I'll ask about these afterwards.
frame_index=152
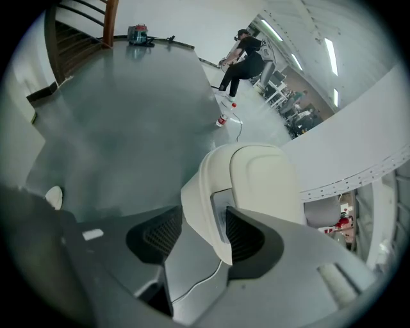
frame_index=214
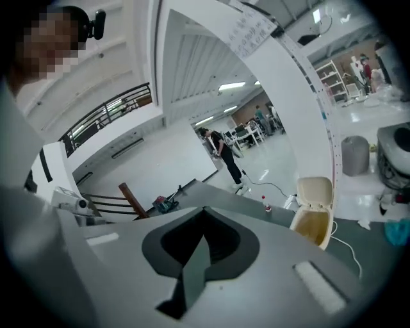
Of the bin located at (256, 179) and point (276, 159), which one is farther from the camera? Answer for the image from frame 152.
point (276, 159)
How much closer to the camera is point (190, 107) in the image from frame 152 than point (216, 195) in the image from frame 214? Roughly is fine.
128 centimeters
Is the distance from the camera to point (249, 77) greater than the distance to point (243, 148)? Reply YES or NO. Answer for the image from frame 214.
NO
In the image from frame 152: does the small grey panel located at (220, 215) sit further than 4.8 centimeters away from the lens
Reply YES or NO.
YES
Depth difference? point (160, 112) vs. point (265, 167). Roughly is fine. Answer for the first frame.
~44 centimeters
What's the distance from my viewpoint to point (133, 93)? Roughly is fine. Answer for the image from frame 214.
~257 centimeters
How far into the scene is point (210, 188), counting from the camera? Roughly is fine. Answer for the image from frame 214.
~256 centimeters
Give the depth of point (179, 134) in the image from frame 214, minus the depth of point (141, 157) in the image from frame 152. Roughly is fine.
366 centimeters
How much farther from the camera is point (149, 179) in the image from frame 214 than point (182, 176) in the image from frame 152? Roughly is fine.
304 centimeters
